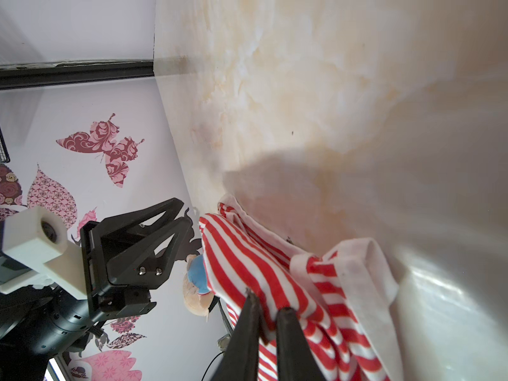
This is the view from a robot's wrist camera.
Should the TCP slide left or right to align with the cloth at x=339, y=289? Right
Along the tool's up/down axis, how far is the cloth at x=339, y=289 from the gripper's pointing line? Up by 6 mm
